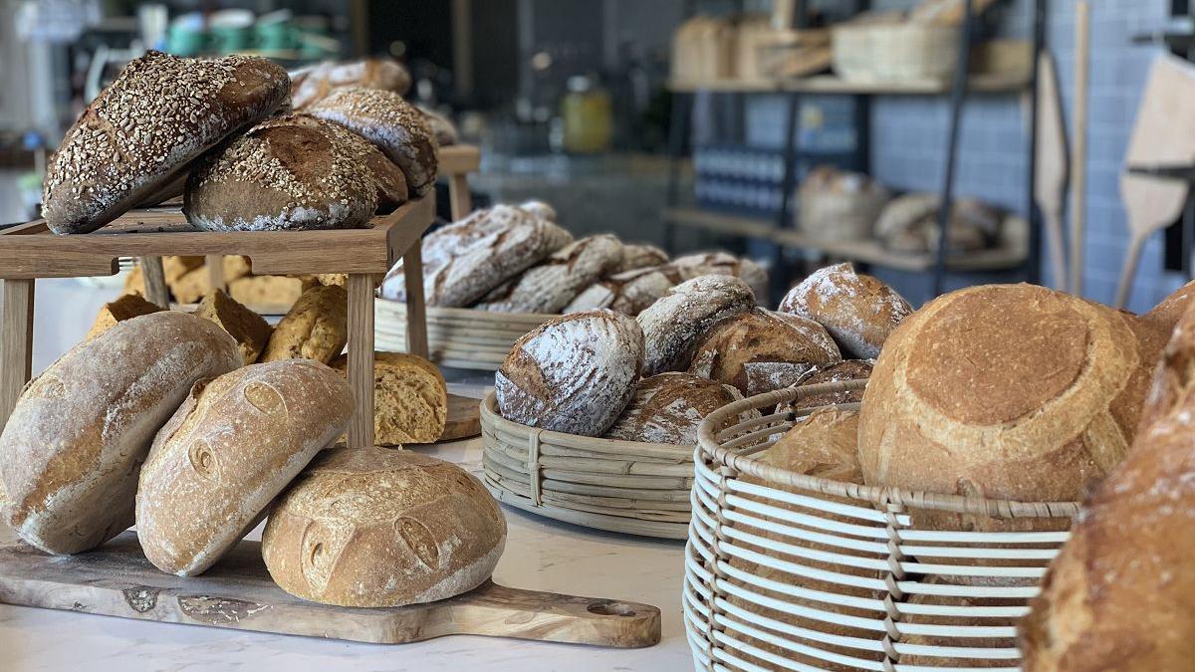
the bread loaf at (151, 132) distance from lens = 176 cm.
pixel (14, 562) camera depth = 167 cm.
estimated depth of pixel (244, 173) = 182 cm.
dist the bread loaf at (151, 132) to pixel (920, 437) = 80 cm.
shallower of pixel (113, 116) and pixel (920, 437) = Pixel (920, 437).
